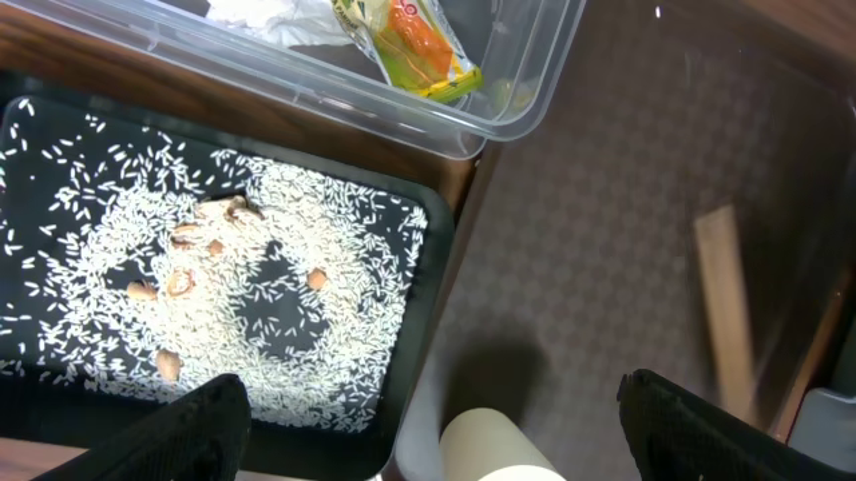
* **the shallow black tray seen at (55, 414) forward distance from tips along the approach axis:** 11 cm.
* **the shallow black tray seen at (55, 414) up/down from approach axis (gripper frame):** Down: 13 cm.
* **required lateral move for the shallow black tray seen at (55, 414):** Left.
